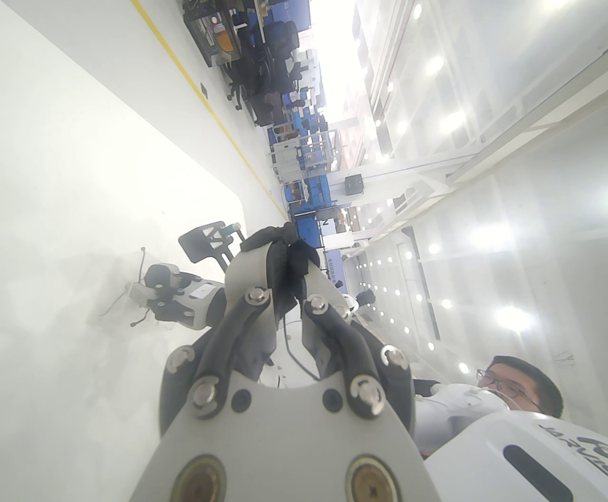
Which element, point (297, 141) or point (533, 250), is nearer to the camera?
point (533, 250)

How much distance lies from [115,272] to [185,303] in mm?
121

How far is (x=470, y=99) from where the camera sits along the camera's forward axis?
145.72 inches

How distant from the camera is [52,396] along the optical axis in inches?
8.25

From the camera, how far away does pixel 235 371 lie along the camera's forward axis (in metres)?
0.07

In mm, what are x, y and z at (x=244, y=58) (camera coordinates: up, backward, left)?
(2657, -2956, 670)

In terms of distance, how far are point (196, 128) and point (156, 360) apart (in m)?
2.25

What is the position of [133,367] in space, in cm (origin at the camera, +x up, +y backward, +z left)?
(-16.5, -29.7, 22.3)

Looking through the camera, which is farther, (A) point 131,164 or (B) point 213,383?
(A) point 131,164

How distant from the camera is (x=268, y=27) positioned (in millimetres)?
3070

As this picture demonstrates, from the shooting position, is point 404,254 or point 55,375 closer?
point 55,375

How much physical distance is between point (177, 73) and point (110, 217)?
7.354 feet

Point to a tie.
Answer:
(143,257)

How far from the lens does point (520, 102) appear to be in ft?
10.31

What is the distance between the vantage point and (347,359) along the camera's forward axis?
0.07 meters

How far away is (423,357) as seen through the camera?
5.61m

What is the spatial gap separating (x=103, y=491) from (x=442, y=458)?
447mm

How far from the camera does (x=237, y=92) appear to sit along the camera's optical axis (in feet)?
10.55
